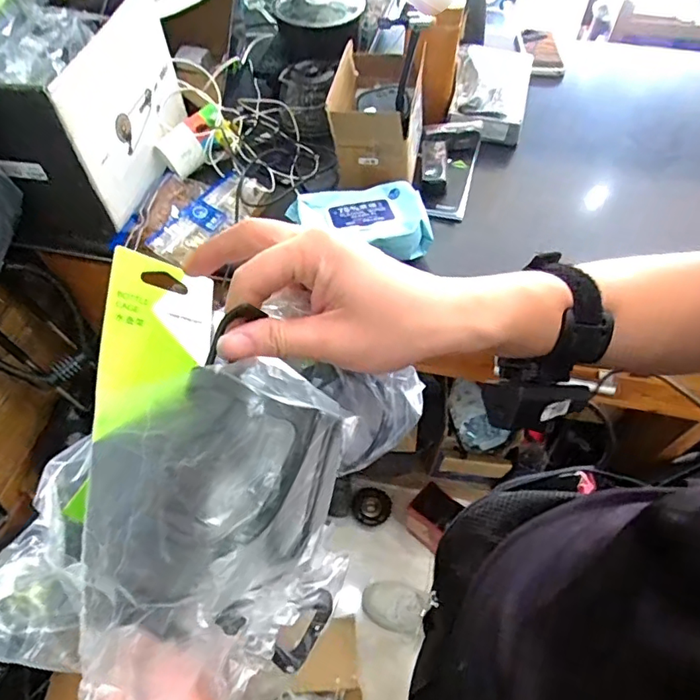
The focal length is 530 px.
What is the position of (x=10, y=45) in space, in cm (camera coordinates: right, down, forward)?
(-45.8, -41.1, 71.3)

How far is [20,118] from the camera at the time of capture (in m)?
0.649

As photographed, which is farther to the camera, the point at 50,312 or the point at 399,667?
the point at 399,667

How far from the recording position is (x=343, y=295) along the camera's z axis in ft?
0.860

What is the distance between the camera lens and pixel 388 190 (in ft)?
2.599

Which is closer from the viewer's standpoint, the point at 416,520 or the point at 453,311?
the point at 453,311

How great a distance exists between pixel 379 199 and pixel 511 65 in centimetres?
48.2

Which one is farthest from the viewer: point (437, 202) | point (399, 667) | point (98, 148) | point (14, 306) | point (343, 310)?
point (399, 667)

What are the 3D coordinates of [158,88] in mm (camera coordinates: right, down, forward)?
(-306, -417, 843)

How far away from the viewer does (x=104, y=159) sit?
73.2 cm

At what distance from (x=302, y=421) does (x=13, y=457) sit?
3.393 feet

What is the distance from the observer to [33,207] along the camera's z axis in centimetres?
77.4

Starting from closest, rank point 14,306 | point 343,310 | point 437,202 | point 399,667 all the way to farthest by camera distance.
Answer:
point 343,310 → point 437,202 → point 14,306 → point 399,667

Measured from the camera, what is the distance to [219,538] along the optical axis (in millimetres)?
204

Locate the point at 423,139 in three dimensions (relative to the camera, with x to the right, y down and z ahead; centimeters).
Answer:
(12.6, -35.7, 89.9)

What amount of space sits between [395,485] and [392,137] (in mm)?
984

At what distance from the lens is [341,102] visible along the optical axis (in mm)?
773

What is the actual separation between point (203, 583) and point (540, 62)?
1.157 m

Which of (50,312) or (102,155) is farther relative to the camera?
(50,312)

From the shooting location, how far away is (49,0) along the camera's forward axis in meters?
0.807

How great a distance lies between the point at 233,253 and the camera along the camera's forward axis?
30.4 centimetres

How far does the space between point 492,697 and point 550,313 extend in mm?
223

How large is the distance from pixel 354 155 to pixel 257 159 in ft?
0.617
